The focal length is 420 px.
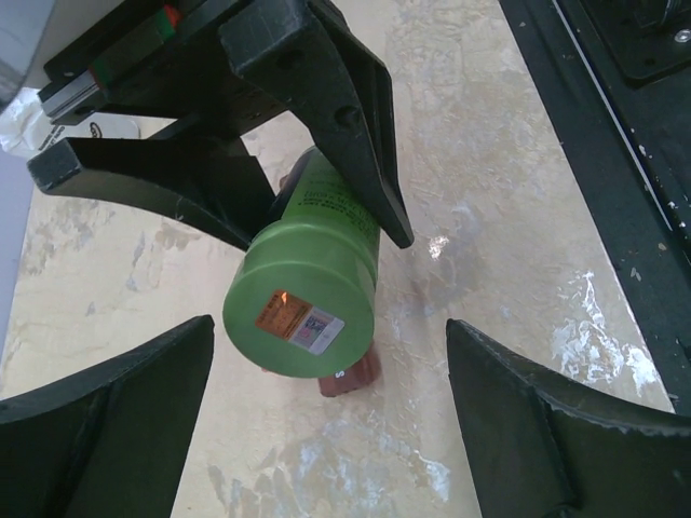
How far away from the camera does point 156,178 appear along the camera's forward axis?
0.144 metres

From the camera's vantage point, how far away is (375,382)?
311 mm

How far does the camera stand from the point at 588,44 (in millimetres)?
310

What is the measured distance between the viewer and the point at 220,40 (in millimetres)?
109

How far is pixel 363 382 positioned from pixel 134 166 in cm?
21.1

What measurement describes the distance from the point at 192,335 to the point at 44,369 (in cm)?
50.5

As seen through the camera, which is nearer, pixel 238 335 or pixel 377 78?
pixel 238 335

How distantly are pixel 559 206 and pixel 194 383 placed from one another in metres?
0.261

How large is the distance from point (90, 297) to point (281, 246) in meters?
0.478

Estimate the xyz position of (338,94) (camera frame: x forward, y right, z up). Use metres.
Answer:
(0.123, -0.004, 0.049)

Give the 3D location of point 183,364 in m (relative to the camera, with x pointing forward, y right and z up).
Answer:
(0.121, -0.049, -0.029)

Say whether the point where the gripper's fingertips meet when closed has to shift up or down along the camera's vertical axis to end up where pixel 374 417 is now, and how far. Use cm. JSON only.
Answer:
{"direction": "down", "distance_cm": 8.7}

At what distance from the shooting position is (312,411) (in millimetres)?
326

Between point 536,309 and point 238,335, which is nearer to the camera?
point 238,335

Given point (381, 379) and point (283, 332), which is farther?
point (381, 379)

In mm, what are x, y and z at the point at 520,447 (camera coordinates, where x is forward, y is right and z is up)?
(88, 35, -39)

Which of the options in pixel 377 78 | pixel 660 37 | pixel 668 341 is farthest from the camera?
pixel 660 37

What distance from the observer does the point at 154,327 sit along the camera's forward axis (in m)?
0.436

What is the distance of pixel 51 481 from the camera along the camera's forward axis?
68 mm

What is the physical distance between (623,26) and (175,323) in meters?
0.456

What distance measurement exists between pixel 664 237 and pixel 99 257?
0.574m

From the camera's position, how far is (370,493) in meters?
0.288

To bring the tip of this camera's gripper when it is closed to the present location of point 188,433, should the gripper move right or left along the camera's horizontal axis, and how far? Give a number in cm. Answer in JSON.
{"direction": "left", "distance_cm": 4.1}

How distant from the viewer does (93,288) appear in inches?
19.96

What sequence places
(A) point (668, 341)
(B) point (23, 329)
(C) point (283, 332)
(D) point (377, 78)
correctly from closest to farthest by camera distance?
(C) point (283, 332) < (D) point (377, 78) < (A) point (668, 341) < (B) point (23, 329)

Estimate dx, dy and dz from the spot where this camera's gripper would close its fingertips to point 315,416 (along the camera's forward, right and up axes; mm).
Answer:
(176, -20, -94)

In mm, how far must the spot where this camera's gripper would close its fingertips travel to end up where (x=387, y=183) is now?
66
